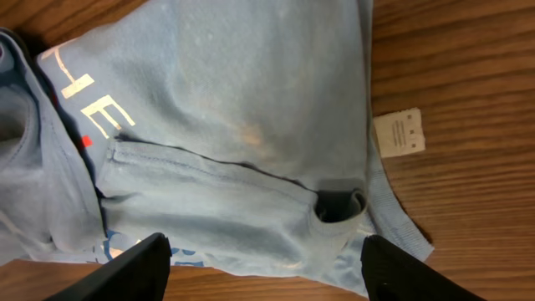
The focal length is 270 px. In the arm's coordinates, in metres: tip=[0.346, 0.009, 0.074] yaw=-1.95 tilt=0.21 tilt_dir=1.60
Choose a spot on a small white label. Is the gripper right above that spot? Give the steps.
Small white label: at (398, 125)
Going straight down, the gripper lands at: (288, 157)
Gap right in the image ≈ 0.057 m
Gap up in the image ≈ 0.017 m
Image right, in the arm's axes = (cos(yaw), sin(yaw)) = (cos(-1.95), sin(-1.95)) = (-0.370, -0.929)
Image up, in the arm's axes = (-sin(yaw), cos(yaw)) = (0.929, -0.370)
Move = gap right · image right + gap up · image up = 0.057 · (-0.370, -0.929) + 0.017 · (0.929, -0.370) = (-0.005, -0.059) m
Goal = tip + move = (0.346, 0.009) + (-0.005, -0.059) = (0.341, -0.050) m
Length of the move = √((-0.005)² + (-0.059)²) = 0.059 m
Lined up (within 0.02 m)? 0.059 ≥ 0.02, so no
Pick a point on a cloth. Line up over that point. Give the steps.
Cloth: at (51, 217)
Going straight down, the gripper lands at: (288, 157)
Gap right in the image ≈ -0.184 m
Gap up in the image ≈ -0.076 m
Image right, in the arm's axes = (cos(yaw), sin(yaw)) = (cos(-1.95), sin(-1.95)) = (-0.370, -0.929)
Image up, in the arm's axes = (-sin(yaw), cos(yaw)) = (0.929, -0.370)
Move = gap right · image right + gap up · image up = -0.184 · (-0.370, -0.929) + (-0.076) · (0.929, -0.370) = (-0.003, 0.199) m
Goal = tip + move = (0.346, 0.009) + (-0.003, 0.199) = (0.343, 0.208) m
Length of the move = √((-0.003)² + 0.199²) = 0.199 m
Lined up already (within 0.02 m)? 0.199 ≥ 0.02, so no
